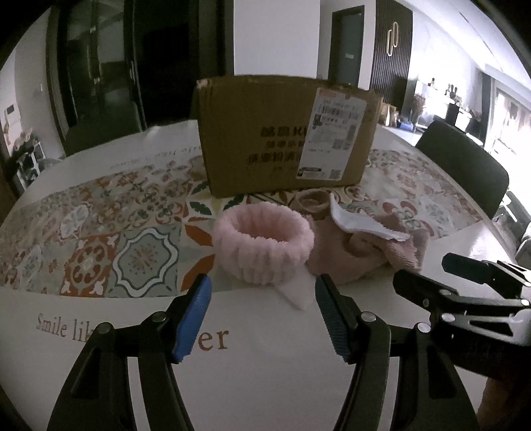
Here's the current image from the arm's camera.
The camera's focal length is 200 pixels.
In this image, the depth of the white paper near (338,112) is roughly 20.8 centimetres.
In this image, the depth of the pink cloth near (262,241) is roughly 15.3 centimetres.
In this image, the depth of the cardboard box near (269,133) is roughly 21.9 centimetres.
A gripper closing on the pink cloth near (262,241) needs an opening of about 8.0 centimetres.
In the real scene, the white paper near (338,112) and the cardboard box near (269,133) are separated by 8.9 centimetres, point to point.
